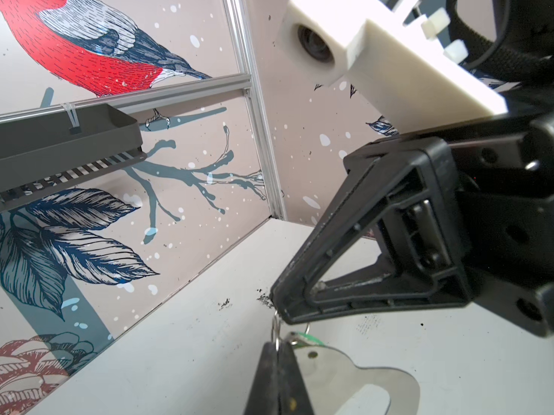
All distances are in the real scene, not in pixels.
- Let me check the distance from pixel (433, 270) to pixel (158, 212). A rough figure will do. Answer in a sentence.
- I get 62 centimeters.
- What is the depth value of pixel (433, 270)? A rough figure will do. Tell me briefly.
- Depth: 11 centimeters.
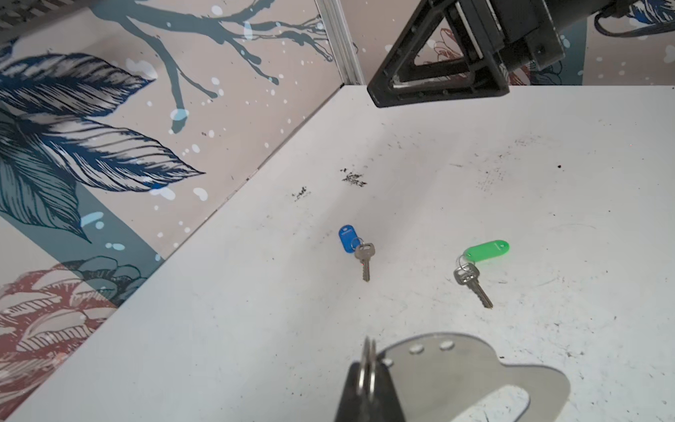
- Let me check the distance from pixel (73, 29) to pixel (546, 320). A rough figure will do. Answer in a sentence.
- I get 65 centimeters.
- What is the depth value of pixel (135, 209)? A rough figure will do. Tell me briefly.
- Depth: 56 centimeters.
